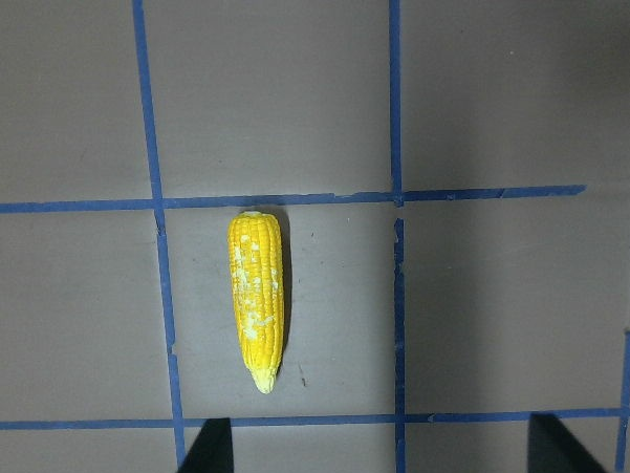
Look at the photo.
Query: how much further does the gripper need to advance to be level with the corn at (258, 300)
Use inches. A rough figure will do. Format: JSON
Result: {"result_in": 11}
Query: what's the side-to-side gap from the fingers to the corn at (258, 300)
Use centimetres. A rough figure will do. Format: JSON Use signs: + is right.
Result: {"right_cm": -9}
